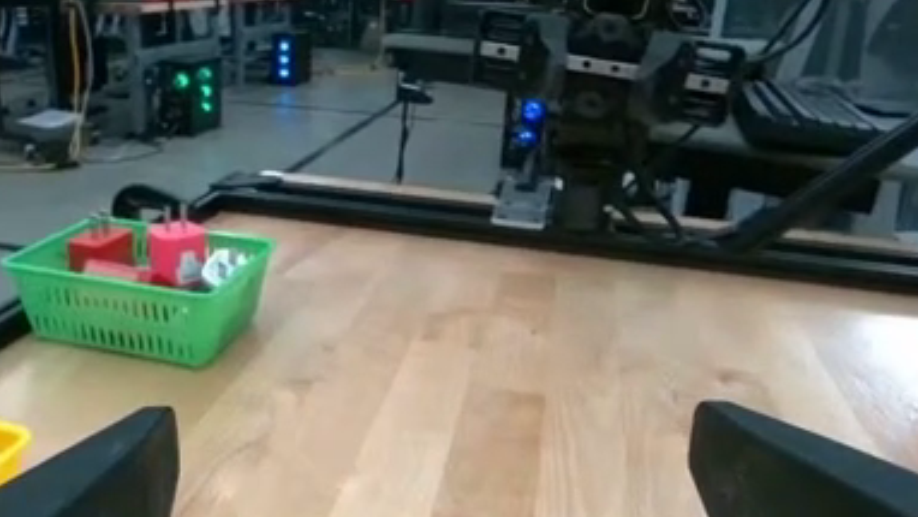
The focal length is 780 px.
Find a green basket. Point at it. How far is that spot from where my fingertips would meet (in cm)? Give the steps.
Where the fingertips would meet: at (432, 430), depth ≈ 11.0 cm
Green basket: at (126, 318), depth ≈ 49.7 cm
Ahead = object depth - fingertip depth = 49.7 - 11.0 = 38.7 cm
Right of the fingertips ≈ -15.9 cm
Down from the fingertips ≈ -0.4 cm
Distance = √(ahead² + right² + down²) = √(38.7² + (-15.9)² + (-0.4)²) = 41.8 cm
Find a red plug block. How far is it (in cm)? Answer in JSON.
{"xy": [179, 239], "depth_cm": 53.0}
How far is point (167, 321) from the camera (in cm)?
48.9
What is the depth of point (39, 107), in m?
4.664
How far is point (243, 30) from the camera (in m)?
5.165
